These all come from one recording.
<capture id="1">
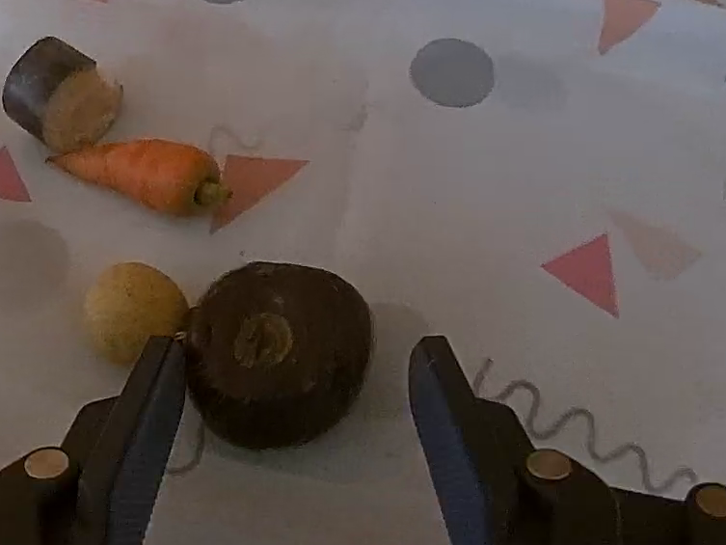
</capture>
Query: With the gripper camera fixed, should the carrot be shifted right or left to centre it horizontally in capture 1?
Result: right
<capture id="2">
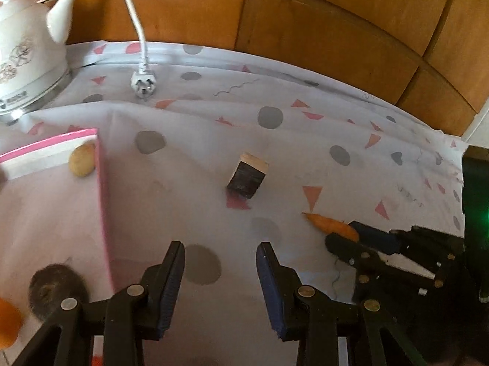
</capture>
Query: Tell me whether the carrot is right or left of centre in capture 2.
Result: right
